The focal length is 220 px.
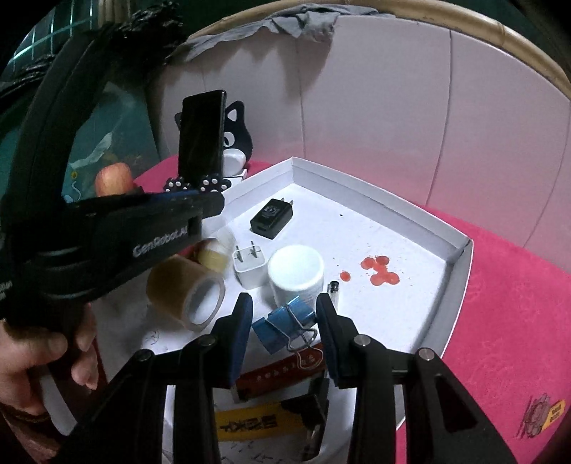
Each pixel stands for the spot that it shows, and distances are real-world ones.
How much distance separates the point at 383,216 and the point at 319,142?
14.5 cm

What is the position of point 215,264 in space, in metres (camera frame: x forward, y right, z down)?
(0.175, -0.055, 0.020)

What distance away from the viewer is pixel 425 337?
5.48 inches

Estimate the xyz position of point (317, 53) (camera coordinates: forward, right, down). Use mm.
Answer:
(201, 45, -240)

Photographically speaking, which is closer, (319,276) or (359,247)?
(319,276)

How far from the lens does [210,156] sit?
0.277m

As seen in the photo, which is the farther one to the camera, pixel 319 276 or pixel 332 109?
pixel 332 109

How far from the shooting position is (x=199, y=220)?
0.106 m

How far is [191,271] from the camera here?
15.4 centimetres

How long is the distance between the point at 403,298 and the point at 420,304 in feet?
0.061

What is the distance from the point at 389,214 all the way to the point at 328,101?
167mm

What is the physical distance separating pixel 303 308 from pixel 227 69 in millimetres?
371

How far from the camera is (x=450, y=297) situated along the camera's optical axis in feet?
0.472

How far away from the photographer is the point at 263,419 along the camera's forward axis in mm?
102

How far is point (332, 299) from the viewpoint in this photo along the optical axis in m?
0.179

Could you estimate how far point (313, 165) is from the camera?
0.270 metres

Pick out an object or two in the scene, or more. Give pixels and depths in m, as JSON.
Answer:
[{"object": "brown tape roll", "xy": [185, 296], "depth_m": 0.140}, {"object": "black charger", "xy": [272, 217], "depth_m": 0.232}, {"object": "white plug", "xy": [249, 267], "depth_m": 0.176}, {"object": "white jar", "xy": [296, 273], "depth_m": 0.131}]

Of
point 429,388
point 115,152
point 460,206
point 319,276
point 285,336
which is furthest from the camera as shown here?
point 115,152
